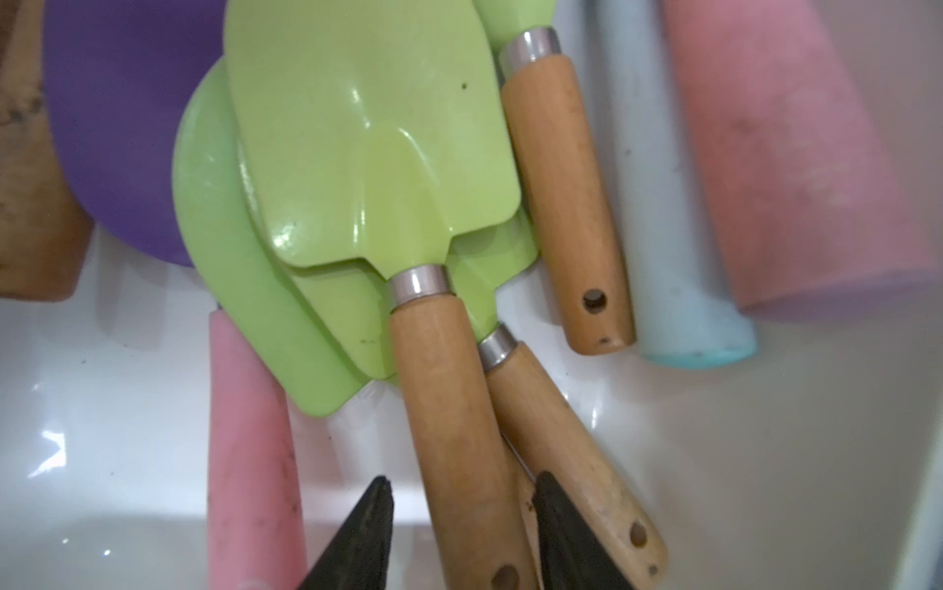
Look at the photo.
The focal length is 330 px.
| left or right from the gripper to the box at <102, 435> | left |
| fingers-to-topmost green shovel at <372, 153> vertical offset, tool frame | up 0.081m |
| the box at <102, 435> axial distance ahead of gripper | 0.018m |
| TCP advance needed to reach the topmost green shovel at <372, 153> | 0.033m |
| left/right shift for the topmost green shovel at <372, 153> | left 0.024m |
